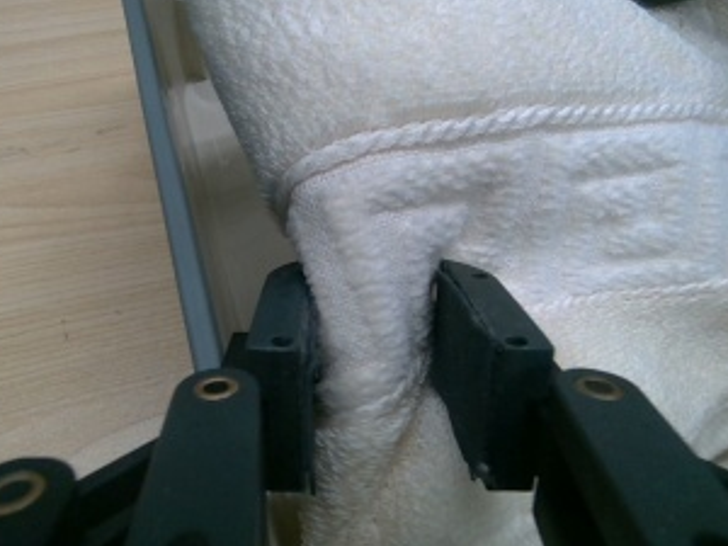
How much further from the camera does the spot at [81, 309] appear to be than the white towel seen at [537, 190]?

about 2.7 inches

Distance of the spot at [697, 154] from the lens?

about 5.5 inches

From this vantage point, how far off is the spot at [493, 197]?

about 4.4 inches

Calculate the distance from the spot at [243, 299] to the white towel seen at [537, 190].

about 4.5 inches

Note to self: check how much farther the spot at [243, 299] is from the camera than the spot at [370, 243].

about 3.8 inches

